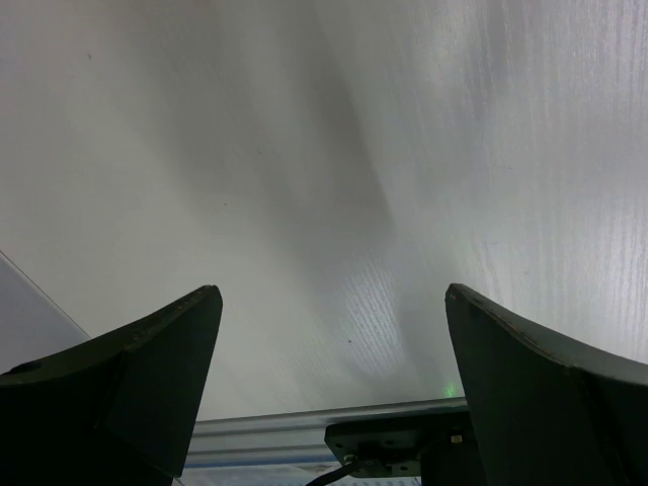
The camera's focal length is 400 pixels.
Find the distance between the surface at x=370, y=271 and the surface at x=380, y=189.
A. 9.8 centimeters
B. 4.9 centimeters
B
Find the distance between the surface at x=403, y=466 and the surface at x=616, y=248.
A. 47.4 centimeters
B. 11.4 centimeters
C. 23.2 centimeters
C
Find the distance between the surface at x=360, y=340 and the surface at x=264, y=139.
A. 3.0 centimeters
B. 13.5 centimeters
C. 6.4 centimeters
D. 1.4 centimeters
B
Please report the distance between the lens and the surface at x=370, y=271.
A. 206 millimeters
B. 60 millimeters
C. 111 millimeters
A
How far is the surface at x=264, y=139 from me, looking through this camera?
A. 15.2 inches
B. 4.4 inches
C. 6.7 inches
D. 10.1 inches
C
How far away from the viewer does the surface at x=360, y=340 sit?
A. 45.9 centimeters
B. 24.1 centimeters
B
